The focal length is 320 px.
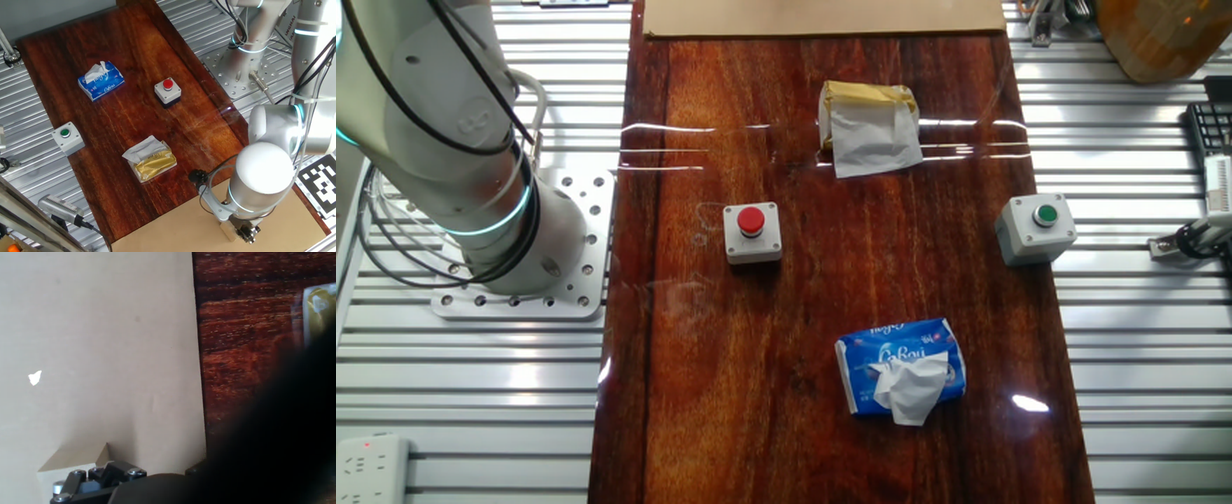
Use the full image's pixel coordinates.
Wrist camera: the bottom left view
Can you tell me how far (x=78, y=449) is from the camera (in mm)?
359

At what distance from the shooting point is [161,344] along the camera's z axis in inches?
14.03

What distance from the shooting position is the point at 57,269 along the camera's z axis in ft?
1.134

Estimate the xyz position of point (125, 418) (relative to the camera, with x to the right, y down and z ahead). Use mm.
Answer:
(-49, 46, 366)

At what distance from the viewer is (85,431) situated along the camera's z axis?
36.7 centimetres

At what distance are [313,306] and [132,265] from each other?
0.198 m

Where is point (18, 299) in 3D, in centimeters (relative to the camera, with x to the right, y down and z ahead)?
(-16.3, -8.6, 34.9)

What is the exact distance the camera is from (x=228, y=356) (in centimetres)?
36.7

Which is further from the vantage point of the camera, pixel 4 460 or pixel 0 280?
pixel 4 460

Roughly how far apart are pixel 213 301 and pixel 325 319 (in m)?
0.119

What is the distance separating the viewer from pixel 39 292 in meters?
0.348

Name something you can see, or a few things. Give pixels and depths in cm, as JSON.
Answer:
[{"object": "block", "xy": [77, 458], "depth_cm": 33.1}, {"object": "cardboard", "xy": [85, 343], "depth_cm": 35.5}]

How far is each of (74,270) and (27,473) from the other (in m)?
0.237

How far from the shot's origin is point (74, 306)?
1.149ft

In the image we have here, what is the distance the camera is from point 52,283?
1.139ft

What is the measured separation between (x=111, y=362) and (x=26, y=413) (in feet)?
0.373
